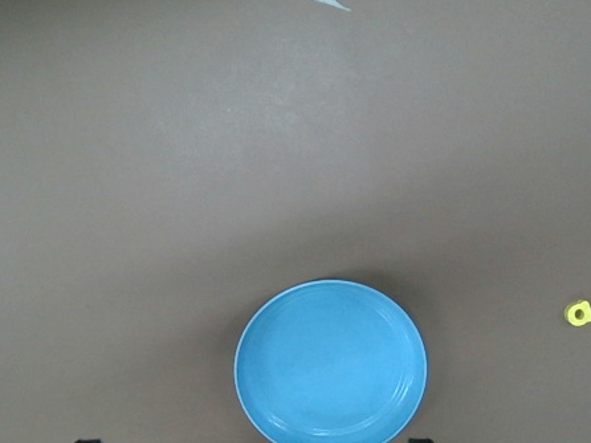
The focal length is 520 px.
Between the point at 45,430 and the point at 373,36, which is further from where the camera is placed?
the point at 45,430

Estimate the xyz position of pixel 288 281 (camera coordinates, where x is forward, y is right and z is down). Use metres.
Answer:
(0.530, -0.008, 0.063)

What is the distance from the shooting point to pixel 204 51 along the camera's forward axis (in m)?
0.503

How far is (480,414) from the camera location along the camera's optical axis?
1.800ft

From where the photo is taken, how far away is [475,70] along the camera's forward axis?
1.664 feet

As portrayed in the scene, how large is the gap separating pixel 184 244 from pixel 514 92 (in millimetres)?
360

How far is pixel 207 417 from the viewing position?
547 mm

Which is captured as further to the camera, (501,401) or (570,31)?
(501,401)

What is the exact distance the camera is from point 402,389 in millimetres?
530

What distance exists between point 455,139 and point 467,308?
174 mm

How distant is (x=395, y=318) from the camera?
0.519 metres

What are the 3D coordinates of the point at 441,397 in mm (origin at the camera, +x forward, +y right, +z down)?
(546, 159, 191)

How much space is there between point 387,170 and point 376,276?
0.108 metres

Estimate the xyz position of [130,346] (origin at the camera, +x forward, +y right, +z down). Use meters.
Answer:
(0.537, -0.176, 0.134)

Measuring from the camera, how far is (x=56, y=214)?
0.520m

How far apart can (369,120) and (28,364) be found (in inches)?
17.35

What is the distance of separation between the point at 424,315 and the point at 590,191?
0.207m

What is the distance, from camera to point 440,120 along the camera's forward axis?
0.512m

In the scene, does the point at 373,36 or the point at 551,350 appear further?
the point at 551,350

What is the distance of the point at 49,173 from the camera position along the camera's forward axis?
51.5 centimetres

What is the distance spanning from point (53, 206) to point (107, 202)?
0.184 ft
